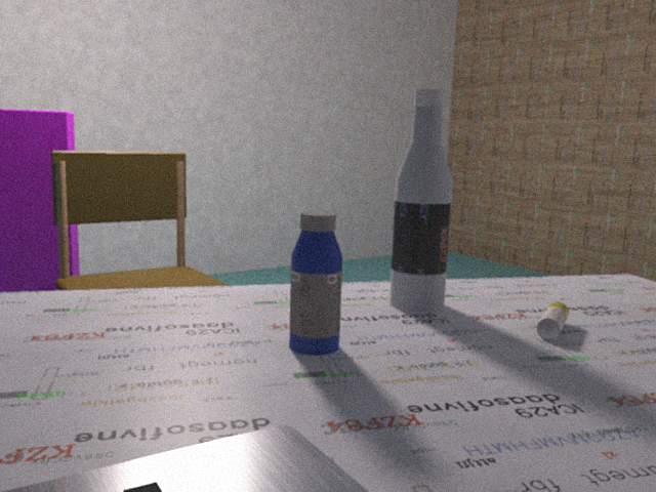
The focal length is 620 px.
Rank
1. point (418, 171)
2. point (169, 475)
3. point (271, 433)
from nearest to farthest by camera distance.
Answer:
point (169, 475) → point (271, 433) → point (418, 171)

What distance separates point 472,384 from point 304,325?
0.464 feet

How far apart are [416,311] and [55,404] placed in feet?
1.219

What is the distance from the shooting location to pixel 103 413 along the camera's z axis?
40.1 centimetres

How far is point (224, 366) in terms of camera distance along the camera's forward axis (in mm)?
489

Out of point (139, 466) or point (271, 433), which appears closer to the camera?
point (139, 466)

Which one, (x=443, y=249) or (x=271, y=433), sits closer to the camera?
(x=271, y=433)

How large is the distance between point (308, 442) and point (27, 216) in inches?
74.98

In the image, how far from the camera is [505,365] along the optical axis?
512mm

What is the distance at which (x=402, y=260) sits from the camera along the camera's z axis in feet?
2.165

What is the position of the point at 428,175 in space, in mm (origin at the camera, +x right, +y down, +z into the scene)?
(103, -72, 638)

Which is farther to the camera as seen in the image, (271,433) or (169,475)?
(271,433)

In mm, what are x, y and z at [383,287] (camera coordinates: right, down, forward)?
(68, 51, 765)

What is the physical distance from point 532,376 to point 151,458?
0.301 metres

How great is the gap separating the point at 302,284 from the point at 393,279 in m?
0.187

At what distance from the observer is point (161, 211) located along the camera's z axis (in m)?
2.083

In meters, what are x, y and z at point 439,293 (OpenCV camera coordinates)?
(0.119, 0.051, 0.665)

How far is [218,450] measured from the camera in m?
0.335

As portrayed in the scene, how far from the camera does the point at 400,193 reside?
0.655 m

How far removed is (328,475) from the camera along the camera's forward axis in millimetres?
315

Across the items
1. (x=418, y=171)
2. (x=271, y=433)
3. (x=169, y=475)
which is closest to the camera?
(x=169, y=475)

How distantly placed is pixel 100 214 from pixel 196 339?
5.097ft

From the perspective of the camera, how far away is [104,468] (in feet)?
1.028
